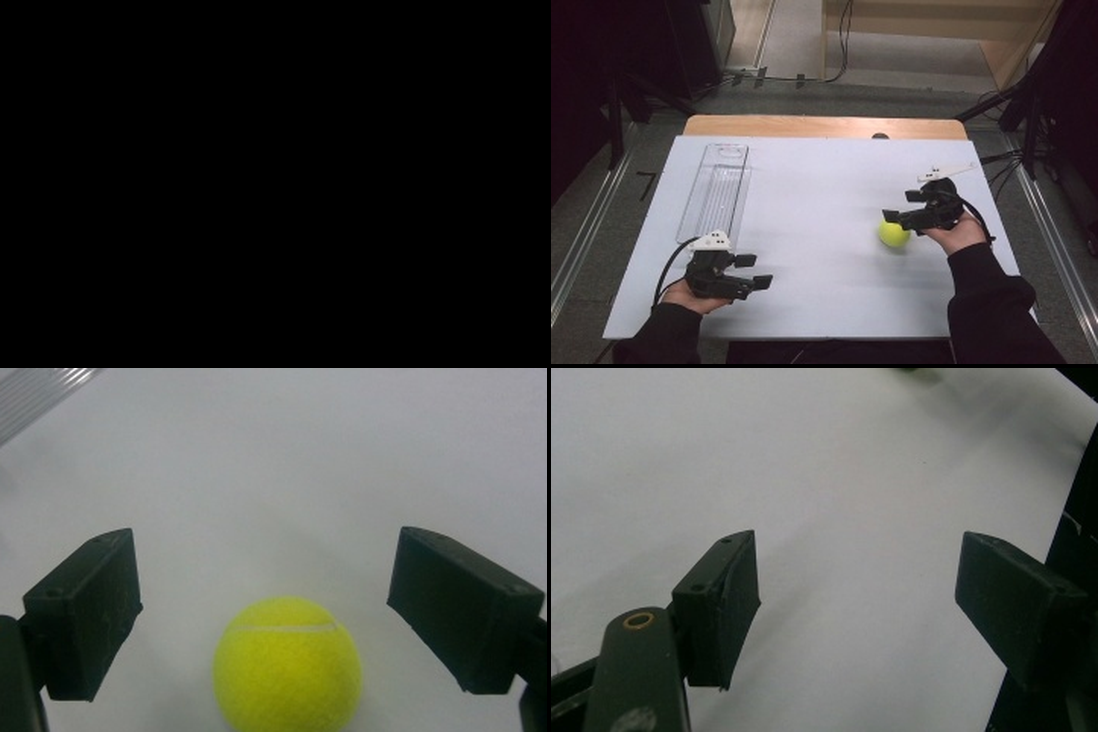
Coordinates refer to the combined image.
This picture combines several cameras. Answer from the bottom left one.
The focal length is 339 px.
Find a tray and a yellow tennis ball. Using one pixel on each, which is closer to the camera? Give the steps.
Tray: at (5, 410), depth: about 34.4 cm
Yellow tennis ball: at (287, 667), depth: about 12.8 cm
Depths: 12.8 < 34.4
Closer: yellow tennis ball
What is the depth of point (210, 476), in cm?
25.6
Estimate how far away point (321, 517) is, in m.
0.223
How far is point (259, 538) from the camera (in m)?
0.224
